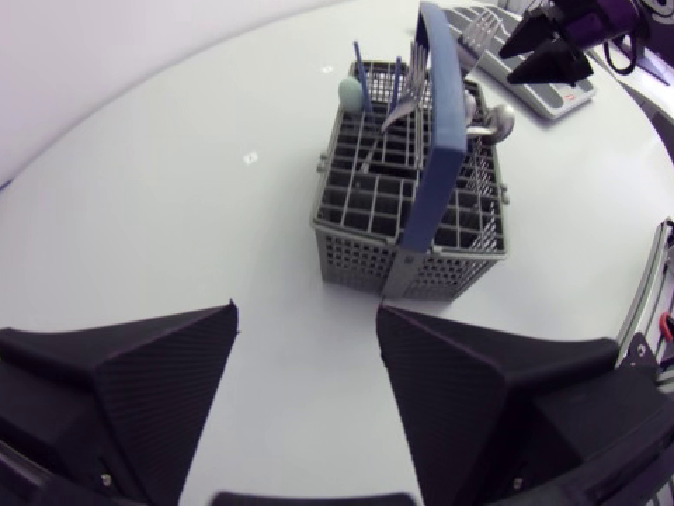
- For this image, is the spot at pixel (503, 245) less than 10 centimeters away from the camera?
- no
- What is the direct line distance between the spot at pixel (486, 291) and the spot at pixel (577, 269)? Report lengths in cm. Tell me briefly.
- Somewhere around 15.3 centimeters.
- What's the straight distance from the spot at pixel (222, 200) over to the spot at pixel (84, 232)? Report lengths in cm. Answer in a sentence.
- That's roughly 22.6 centimeters.
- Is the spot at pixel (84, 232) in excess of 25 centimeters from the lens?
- yes
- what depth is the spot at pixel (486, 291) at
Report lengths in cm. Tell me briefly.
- About 32.3 centimeters from the camera.
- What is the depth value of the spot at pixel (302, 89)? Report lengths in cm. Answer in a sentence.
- I'd say 46.5 centimeters.
